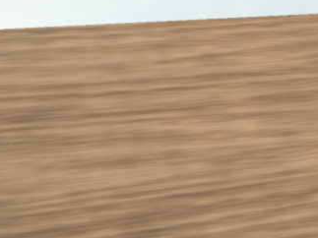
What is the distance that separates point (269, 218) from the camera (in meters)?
0.38

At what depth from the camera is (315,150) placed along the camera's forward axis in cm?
40.4

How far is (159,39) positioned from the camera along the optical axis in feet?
1.44

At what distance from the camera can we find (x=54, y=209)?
384 mm

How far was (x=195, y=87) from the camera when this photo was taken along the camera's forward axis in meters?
0.42

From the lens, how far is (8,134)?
15.99 inches

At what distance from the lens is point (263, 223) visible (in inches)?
14.98

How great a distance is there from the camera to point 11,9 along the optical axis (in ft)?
3.76

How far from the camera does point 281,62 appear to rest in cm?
43.4
